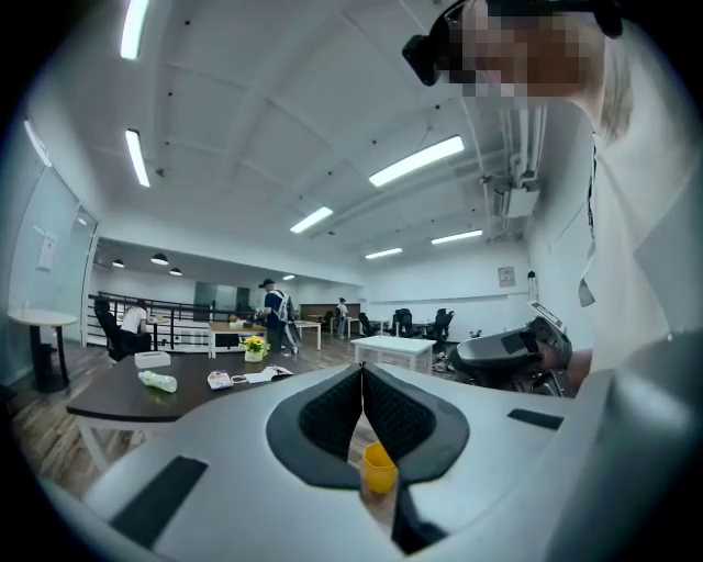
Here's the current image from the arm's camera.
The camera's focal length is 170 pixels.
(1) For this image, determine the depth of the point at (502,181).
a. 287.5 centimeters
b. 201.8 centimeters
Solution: b
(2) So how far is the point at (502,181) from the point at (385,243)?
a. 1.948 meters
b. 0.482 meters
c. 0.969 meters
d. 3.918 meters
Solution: d
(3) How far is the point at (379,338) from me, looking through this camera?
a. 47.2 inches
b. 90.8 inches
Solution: b
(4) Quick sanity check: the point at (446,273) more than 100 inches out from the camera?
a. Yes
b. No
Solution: a
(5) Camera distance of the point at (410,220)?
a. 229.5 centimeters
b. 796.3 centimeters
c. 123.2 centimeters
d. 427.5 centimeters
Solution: d
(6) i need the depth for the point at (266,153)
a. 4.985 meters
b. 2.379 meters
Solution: b
